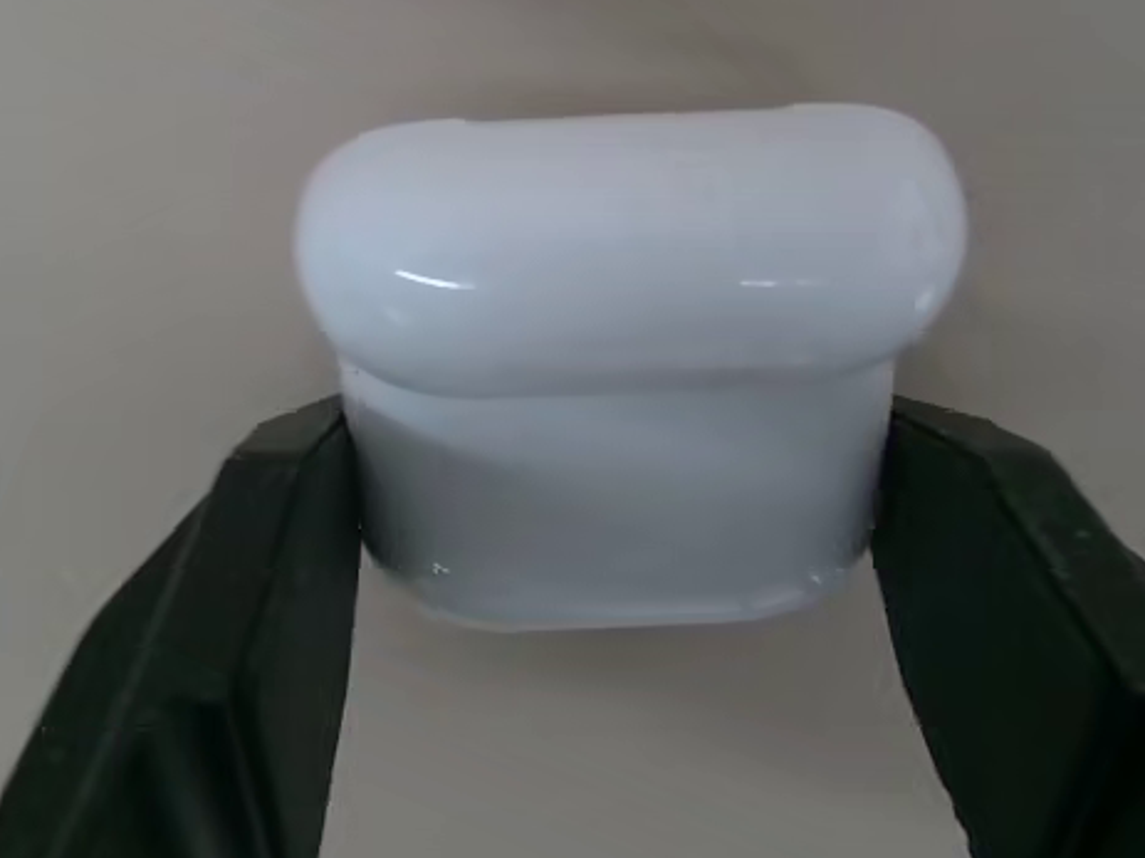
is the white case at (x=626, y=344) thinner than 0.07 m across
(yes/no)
yes
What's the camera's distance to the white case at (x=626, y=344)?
It's roughly 0.072 m from the lens.
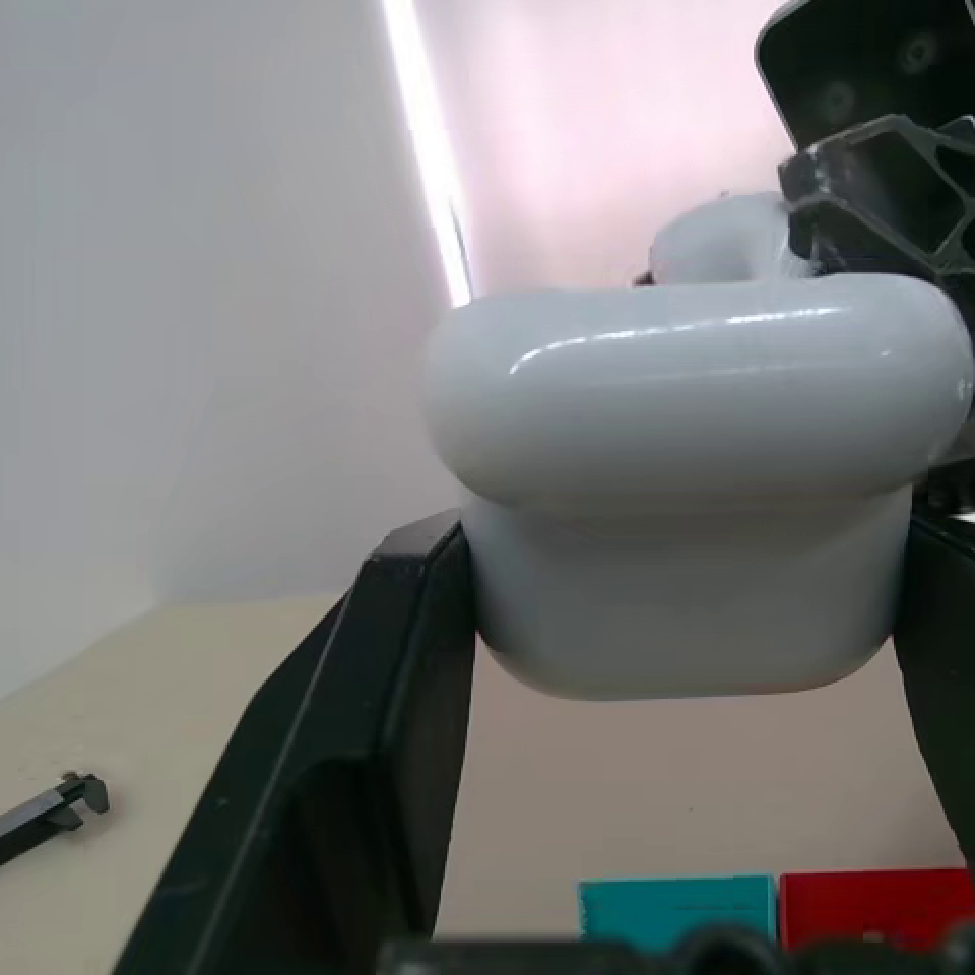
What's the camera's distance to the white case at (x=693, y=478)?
It's roughly 0.071 m from the lens.
